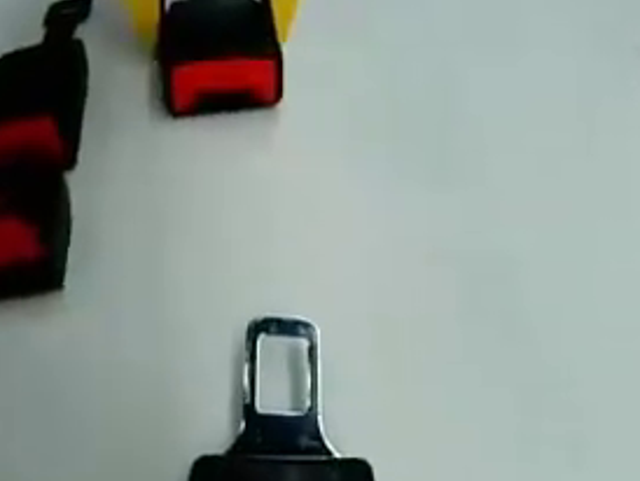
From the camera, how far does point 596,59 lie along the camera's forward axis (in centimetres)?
31.5

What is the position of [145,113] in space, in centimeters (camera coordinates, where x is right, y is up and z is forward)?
(-7.7, 6.0, 21.1)

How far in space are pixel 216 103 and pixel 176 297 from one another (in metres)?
0.091

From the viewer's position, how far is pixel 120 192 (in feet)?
0.606

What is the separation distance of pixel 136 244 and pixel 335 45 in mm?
158

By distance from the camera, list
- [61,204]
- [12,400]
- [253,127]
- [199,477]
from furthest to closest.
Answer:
[253,127], [61,204], [12,400], [199,477]

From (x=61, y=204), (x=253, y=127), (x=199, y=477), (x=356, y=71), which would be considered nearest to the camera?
(x=199, y=477)

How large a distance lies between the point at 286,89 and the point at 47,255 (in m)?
0.137

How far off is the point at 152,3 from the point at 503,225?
0.186 meters

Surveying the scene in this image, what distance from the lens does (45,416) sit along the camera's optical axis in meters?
0.133

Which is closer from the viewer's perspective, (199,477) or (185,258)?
(199,477)

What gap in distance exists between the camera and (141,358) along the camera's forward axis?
0.149m

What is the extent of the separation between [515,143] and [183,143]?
0.159m

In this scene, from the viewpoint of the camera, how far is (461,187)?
0.210m

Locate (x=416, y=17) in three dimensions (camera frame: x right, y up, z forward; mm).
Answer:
(64, 143, 292)

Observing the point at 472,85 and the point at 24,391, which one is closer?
the point at 24,391

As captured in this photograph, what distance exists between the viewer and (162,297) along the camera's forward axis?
162mm

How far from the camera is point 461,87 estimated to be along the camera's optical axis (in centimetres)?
25.4

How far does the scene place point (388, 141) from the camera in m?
0.220

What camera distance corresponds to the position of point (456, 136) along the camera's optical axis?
0.229 metres

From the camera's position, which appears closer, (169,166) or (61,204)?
(61,204)

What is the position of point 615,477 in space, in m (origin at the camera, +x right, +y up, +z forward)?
(0.114, -0.083, 0.147)

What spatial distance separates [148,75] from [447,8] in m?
0.205
